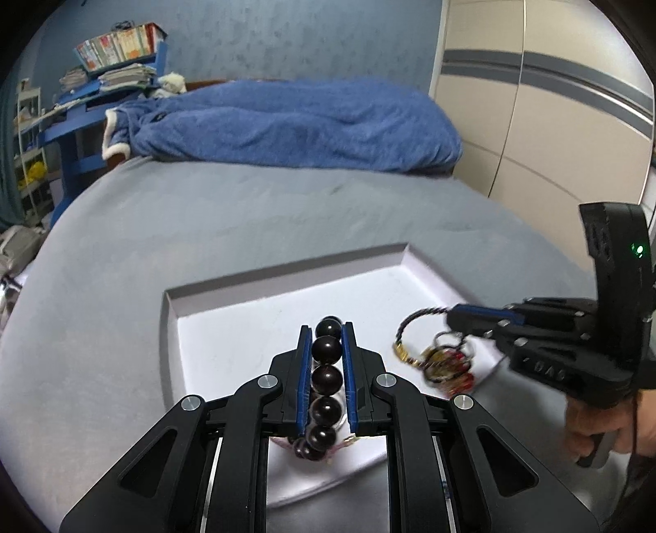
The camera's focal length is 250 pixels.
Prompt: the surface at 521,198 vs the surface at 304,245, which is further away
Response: The surface at 521,198.

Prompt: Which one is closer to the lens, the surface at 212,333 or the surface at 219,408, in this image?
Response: The surface at 219,408.

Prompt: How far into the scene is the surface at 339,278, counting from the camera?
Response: 0.289 m.

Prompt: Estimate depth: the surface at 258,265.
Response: 0.301 m.

